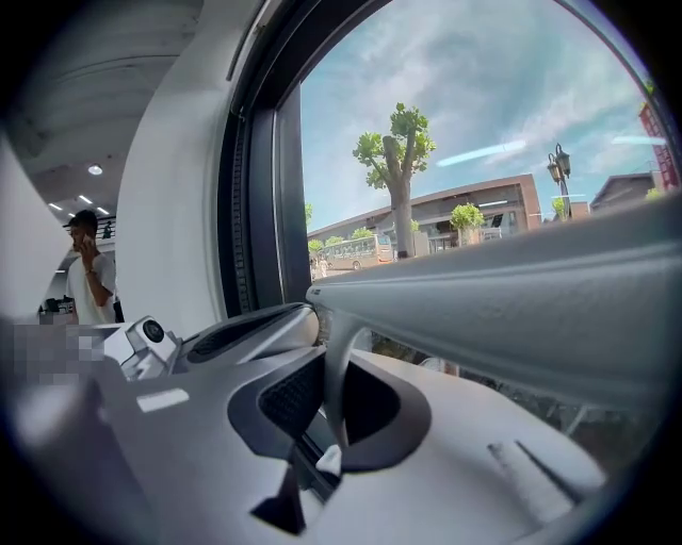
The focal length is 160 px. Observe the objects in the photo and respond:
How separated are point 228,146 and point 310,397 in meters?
0.48

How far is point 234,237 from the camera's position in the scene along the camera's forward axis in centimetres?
28.6

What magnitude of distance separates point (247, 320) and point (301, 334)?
1.84 inches

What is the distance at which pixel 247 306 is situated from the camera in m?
0.30

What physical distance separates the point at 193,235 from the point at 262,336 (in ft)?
1.11

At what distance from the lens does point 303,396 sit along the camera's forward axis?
0.249ft

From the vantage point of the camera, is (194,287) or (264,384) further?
(194,287)

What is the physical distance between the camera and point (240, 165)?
0.926ft

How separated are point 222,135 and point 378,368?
54.8cm

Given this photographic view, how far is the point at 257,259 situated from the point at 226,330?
0.22 meters

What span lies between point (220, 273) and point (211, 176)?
23.0cm

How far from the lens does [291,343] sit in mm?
102

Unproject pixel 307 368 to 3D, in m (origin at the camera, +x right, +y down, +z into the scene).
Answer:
(-0.016, 0.054, 0.078)

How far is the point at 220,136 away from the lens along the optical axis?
28.6cm

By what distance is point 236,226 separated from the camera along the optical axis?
0.29 metres

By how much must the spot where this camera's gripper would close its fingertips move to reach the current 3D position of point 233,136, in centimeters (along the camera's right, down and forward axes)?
(-23.4, -36.4, 17.0)

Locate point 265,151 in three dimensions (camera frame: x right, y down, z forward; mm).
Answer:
(-163, -271, 307)

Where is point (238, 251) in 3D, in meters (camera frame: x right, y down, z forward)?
(-0.194, -0.034, 0.289)

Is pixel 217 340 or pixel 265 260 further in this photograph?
pixel 265 260

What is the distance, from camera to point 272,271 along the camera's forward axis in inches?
12.82

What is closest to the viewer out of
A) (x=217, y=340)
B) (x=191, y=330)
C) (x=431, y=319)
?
(x=431, y=319)

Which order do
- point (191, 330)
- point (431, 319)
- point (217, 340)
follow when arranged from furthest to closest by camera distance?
point (191, 330), point (217, 340), point (431, 319)

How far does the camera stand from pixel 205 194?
0.935 ft

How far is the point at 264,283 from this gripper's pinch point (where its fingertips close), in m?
0.25

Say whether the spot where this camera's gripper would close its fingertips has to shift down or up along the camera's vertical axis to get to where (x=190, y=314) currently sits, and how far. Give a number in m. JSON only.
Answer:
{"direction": "down", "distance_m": 0.046}

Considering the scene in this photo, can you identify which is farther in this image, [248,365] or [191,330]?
[191,330]

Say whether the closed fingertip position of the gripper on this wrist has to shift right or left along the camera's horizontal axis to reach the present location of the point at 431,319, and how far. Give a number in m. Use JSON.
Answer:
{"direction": "right", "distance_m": 0.041}
